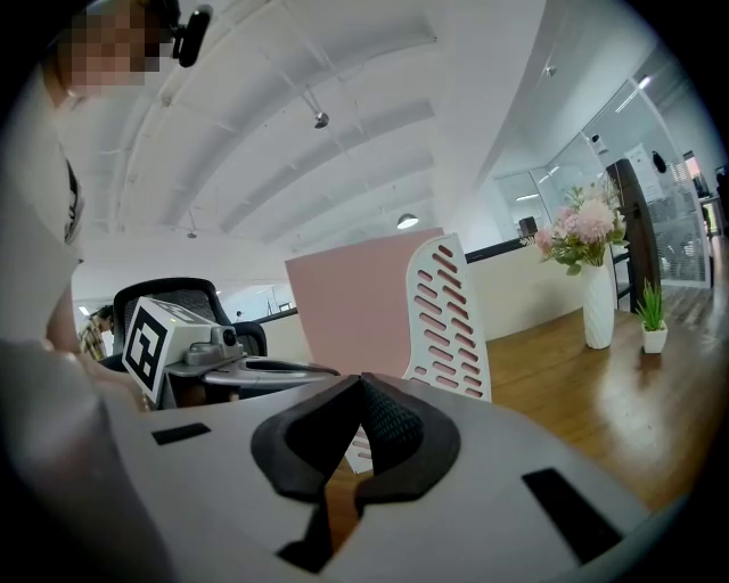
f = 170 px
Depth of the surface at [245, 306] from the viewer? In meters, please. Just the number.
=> 5.136
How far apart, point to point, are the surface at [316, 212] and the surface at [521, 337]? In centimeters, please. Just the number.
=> 465.5
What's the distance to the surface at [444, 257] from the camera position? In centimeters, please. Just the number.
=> 23.1
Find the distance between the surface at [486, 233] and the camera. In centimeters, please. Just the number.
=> 274.8
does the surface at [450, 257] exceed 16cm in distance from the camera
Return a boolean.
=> true
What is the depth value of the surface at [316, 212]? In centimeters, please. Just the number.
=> 416.4
